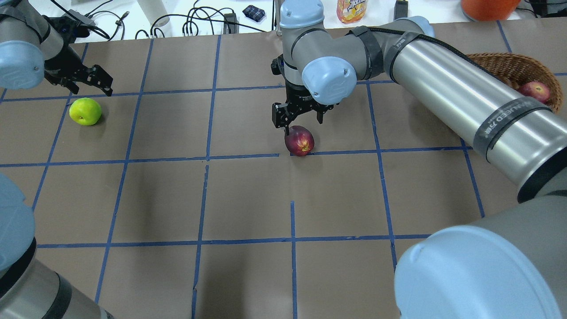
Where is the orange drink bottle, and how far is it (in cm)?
(347, 12), 115.3 cm
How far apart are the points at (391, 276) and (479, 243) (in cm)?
58.9
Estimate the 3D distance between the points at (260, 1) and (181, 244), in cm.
98.0
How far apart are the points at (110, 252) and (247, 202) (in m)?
0.375
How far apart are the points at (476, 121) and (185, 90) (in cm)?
86.2
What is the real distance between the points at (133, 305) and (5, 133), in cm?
71.2
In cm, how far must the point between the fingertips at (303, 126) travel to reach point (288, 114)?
7.6
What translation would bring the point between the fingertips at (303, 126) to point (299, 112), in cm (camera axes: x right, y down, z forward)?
-1.3, -2.2, -7.6
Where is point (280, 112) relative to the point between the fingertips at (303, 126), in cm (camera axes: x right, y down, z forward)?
-5.7, -2.1, -9.4
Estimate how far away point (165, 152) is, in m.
0.907
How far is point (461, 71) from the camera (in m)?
0.379
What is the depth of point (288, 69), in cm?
60.6
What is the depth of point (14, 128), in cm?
98.6
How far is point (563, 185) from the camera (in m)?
0.258
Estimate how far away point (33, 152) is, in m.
0.940
